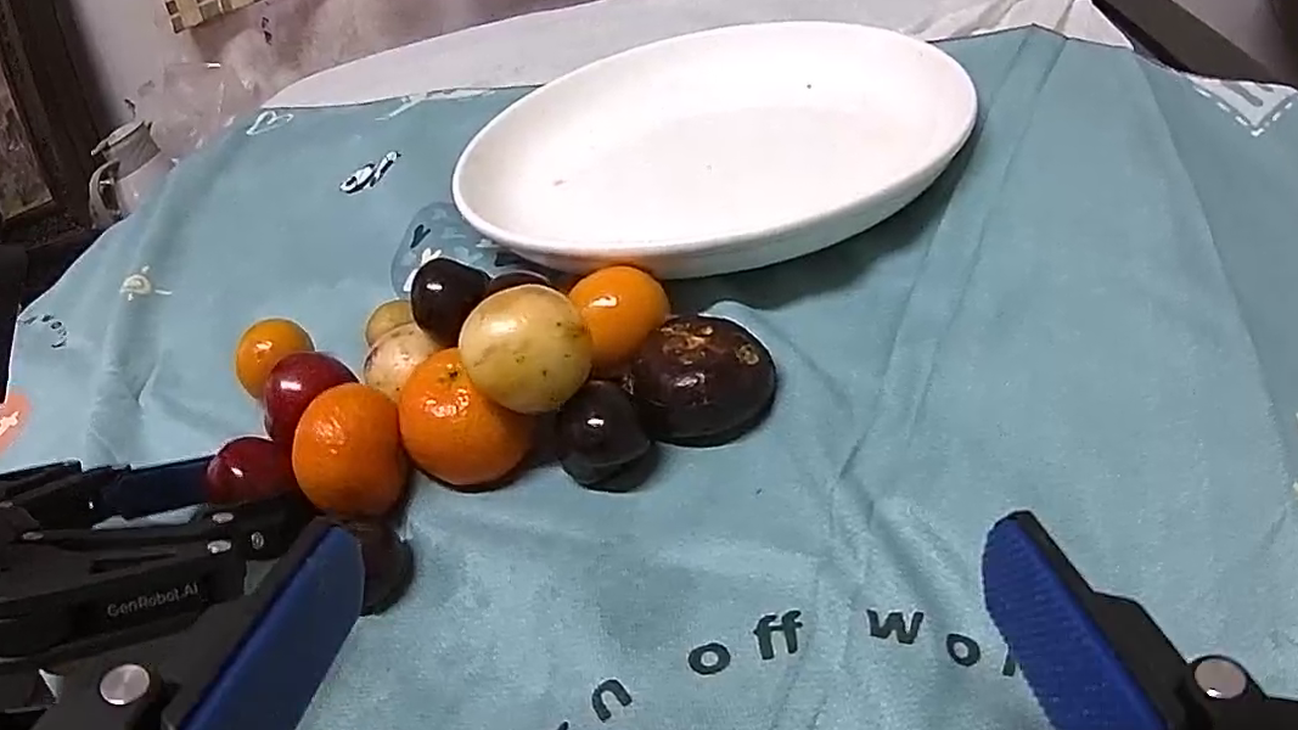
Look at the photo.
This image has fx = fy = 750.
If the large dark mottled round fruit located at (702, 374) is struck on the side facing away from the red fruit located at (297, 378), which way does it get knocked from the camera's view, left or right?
Left.
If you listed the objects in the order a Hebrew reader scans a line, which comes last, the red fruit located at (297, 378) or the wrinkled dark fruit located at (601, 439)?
The red fruit.
